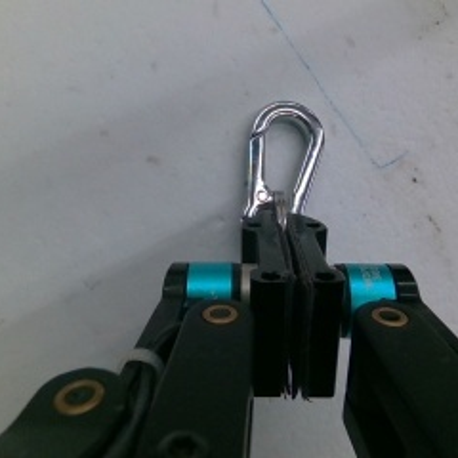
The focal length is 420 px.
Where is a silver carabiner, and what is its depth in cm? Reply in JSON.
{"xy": [289, 111], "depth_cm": 13.4}
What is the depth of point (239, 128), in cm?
13.2
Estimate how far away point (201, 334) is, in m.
0.068
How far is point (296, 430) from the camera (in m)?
0.118
